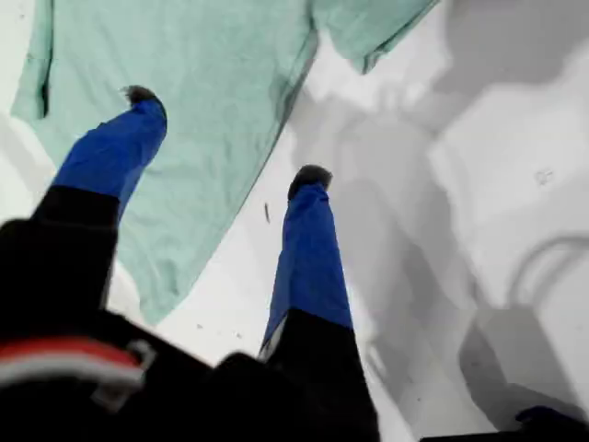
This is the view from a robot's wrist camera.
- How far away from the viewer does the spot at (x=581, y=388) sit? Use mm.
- 203 millimeters
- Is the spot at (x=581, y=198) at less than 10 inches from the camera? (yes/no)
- yes
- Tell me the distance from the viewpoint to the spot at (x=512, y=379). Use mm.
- 219 millimeters
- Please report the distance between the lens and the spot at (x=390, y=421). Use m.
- 0.260 meters
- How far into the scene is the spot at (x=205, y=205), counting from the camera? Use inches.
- 12.2 inches
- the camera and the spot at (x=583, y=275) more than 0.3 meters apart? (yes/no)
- no
